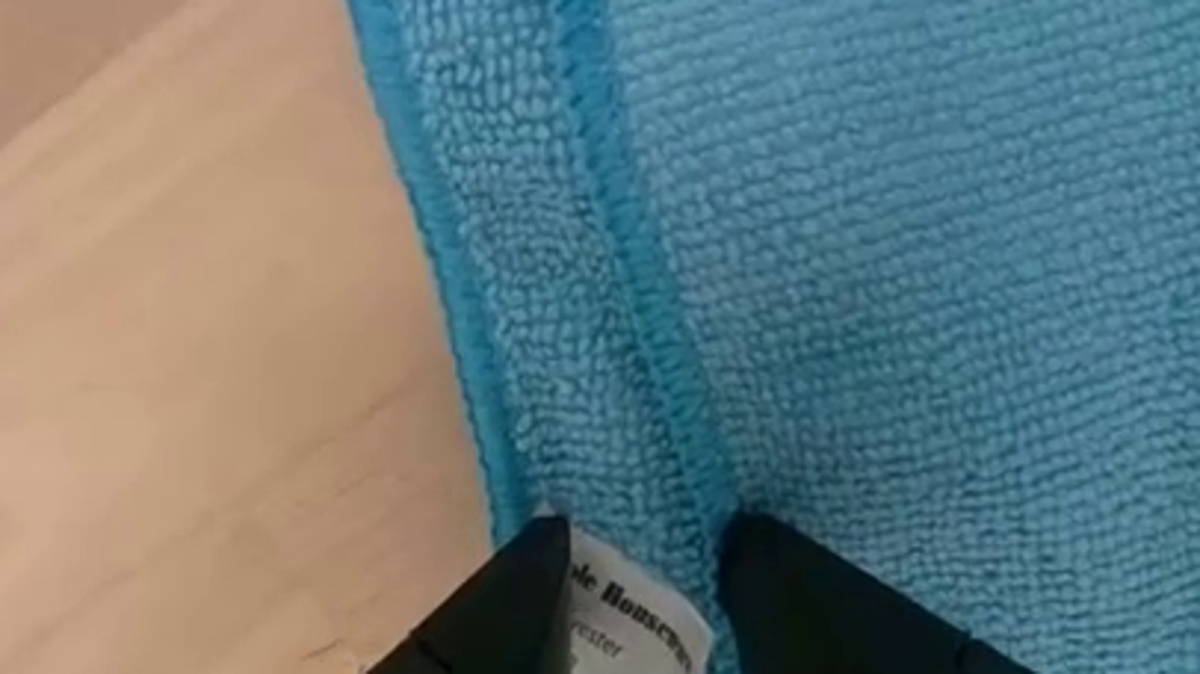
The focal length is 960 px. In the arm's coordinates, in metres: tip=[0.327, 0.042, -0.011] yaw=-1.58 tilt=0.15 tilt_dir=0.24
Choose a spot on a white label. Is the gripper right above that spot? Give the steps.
White label: pixel (642, 672)
Going straight down, the gripper lands at: (643, 567)
Gap right in the picture ~ 0.000 m
Gap up in the picture ~ -0.012 m
Picture right, in the arm's axes = (cos(yaw), sin(yaw)) = (cos(-1.58), sin(-1.58)) = (-0.009, -1.000)
Picture up, in the arm's axes = (-sin(yaw), cos(yaw)) = (1.000, -0.009)
Move = gap right * picture right + gap up * picture up = 0.000 * (-0.009, -1.000) + (-0.012) * (1.000, -0.009) = (-0.012, 0.000) m
Target = tip + move = (0.327, 0.042) + (-0.012, 0.000) = (0.315, 0.042) m
Length of the move = sqrt((-0.012)**2 + 0.000**2) = 0.012 m
Lined up (within 0.02 m)? 0.012 < 0.02, so yes
